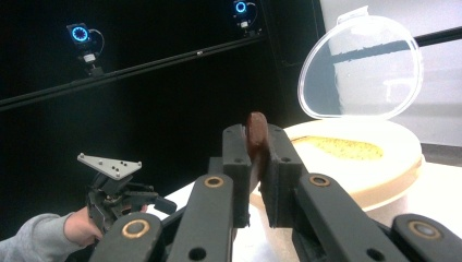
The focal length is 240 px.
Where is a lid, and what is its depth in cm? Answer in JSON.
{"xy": [360, 81], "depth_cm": 29.7}
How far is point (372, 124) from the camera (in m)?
0.28
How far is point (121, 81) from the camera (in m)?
1.09
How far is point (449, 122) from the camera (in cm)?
141.8
